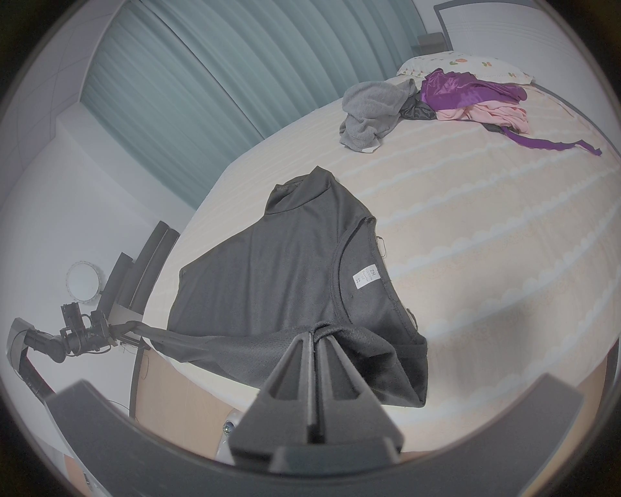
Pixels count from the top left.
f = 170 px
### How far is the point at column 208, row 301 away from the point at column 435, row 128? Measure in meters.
0.649

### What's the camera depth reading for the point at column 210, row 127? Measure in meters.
1.293

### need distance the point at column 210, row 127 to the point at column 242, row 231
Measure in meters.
1.673

